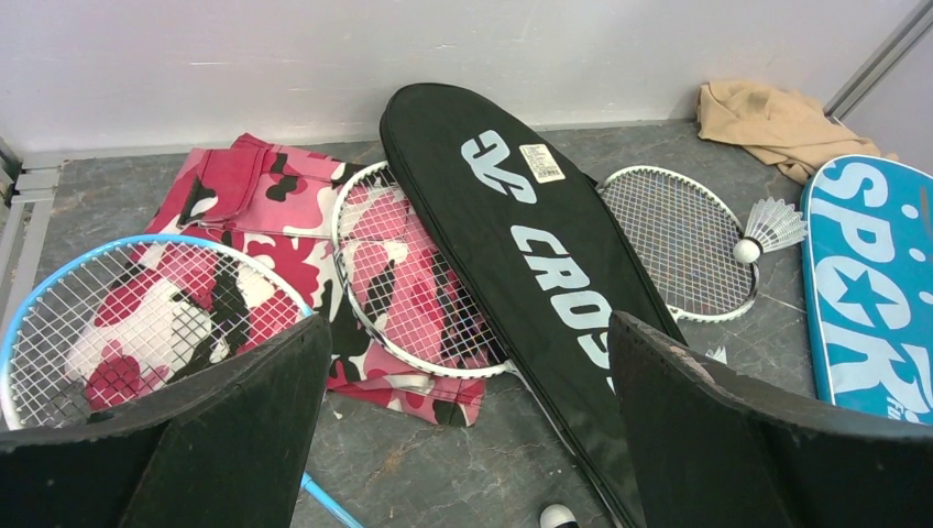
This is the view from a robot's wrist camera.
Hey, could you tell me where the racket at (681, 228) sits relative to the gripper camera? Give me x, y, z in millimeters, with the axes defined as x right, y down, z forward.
[248, -45, 567]
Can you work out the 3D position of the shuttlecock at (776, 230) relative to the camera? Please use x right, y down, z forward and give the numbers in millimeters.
[338, -39, 528]
